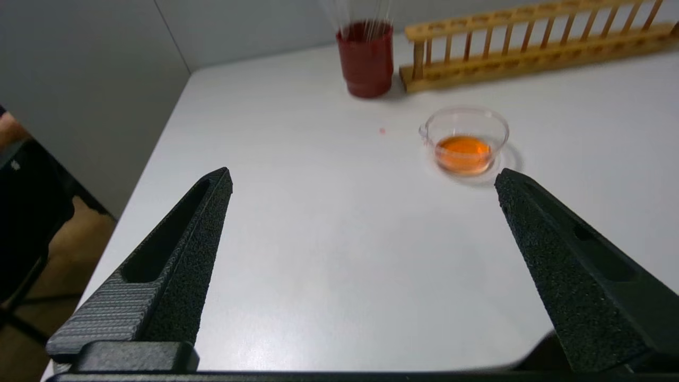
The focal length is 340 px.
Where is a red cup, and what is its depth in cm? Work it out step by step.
Pixel: (366, 57)
Endpoints: (364, 21), (364, 97)
Span in the image = 97 - 21 = 76 px
Real span ≈ 11.0 cm
Depth = focal length * real span / span in the image = 340 * 11.0 / 76 = 49.2 cm
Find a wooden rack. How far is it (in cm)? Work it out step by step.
Pixel: (581, 49)
Endpoints: (413, 58), (654, 18)
Span in the image = sqrt((654 - 413)^2 + (58 - 18)^2) = 244 px
Real span ≈ 34.2 cm
Depth = focal length * real span / span in the image = 340 * 34.2 / 244 = 47.7 cm
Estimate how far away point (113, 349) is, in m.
0.061
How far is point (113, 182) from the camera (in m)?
0.931
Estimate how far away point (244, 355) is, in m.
0.284
